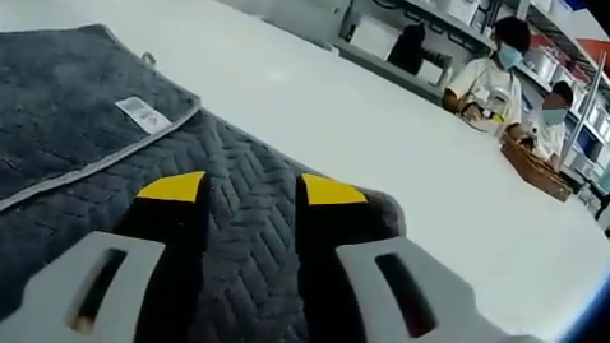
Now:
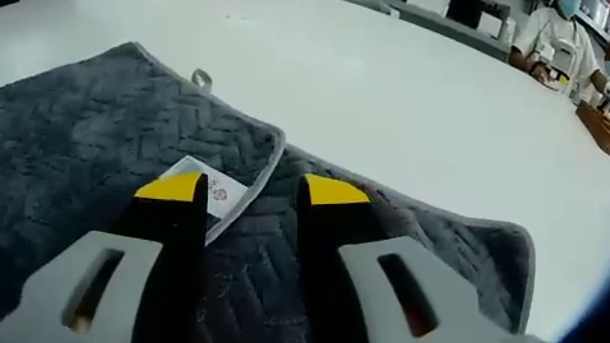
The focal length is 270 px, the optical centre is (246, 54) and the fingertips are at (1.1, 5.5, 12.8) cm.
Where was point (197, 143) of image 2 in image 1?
[140, 91]
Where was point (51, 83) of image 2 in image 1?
[37, 39]
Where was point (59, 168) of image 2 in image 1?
[43, 87]
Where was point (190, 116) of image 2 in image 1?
[136, 74]
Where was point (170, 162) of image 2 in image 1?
[121, 97]
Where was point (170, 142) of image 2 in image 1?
[122, 86]
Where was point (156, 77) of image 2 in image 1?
[116, 50]
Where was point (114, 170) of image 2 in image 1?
[83, 93]
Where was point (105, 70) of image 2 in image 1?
[78, 39]
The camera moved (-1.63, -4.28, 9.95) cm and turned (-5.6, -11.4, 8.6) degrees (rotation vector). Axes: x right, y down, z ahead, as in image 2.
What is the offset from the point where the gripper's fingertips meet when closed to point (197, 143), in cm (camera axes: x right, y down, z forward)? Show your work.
In image 1: (140, 91)
Lens distortion: small
Without the rotation = (140, 91) rotated by (5.6, 11.4, -8.6) degrees = (203, 74)
Shift in y = 74 - 143 = -69 px
Pixels from centre = 74 - 54 = 20 px
Depth = (focal length * move down - pixels from centre * move ahead) / shift = (270 * (-4.28) - 20 * 9.95) / (-69) = (-1155.6 - 199) / (-69) = -1354.6 / (-69) = 19.6 cm
Right of the camera: about -3.8 cm
Down from the camera: about 6.9 cm
Offset = (right, down, depth) - fingertips = (-3.8, 6.9, 19.6) - (1.1, 5.5, 12.8) = (-4.9, 1.4, 6.8) cm
Would the fingertips close on that exact spot? no
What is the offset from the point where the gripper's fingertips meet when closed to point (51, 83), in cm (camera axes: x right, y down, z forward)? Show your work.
In image 1: (37, 39)
Lens distortion: too large to triangulate
Estimated depth: about 22.2 cm
Right of the camera: about -20.0 cm
Down from the camera: about 3.0 cm
Offset = (right, down, depth) - fingertips = (-20.0, 3.0, 22.2) - (1.1, 5.5, 12.8) = (-21.1, -2.5, 9.4) cm
Would the fingertips close on that exact spot? no
